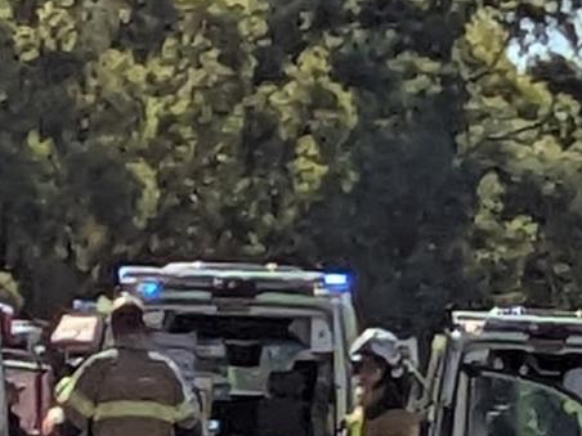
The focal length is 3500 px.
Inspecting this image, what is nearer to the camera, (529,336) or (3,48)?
(529,336)

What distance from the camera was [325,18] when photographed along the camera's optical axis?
211 ft

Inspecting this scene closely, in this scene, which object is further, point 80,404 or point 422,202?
point 422,202

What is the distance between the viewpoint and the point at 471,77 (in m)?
73.8

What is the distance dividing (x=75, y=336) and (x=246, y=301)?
19.2ft

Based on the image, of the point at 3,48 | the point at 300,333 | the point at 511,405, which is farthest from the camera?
the point at 3,48

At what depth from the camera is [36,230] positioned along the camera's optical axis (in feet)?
149

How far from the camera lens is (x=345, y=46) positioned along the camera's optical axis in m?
62.9

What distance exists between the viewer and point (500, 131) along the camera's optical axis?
2856 inches

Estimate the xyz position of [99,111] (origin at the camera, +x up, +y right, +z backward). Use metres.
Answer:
(1.46, -2.61, -47.84)

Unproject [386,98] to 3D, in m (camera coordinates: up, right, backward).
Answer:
(2.15, 1.72, -62.91)

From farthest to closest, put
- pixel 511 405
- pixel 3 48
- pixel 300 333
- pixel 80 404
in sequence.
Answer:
pixel 3 48 → pixel 300 333 → pixel 511 405 → pixel 80 404

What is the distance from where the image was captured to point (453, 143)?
6400 cm

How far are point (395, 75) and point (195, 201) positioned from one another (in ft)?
30.2

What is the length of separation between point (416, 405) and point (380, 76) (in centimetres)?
4046

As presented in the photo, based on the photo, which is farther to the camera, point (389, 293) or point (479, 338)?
point (389, 293)

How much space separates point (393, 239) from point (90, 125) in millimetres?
15057

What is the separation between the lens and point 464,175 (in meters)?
63.2

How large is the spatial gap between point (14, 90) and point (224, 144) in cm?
1109

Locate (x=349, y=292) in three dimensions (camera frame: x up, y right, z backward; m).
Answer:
(-0.53, 0.42, -24.85)

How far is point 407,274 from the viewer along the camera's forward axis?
2454 inches

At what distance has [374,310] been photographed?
6298 cm

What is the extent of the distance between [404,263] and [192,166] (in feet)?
30.5
